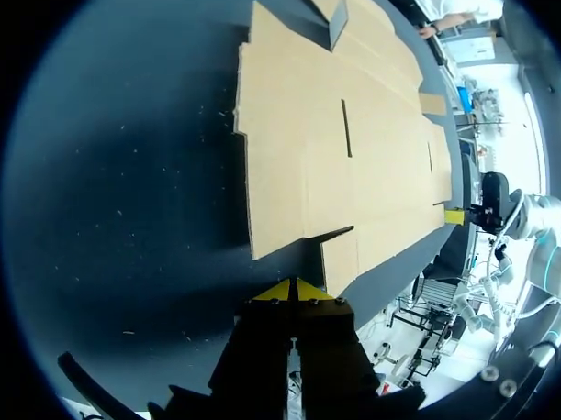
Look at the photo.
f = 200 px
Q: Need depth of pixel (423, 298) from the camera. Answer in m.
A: About 1.34 m from the camera.
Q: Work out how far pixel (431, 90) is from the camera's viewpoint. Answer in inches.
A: The camera is 10 in from pixel (431, 90).
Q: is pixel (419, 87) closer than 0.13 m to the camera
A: No
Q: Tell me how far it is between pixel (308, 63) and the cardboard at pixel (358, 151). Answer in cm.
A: About 7 cm, straight-line.
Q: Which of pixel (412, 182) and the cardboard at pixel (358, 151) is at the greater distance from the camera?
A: That's pixel (412, 182).
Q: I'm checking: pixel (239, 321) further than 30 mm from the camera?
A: Yes
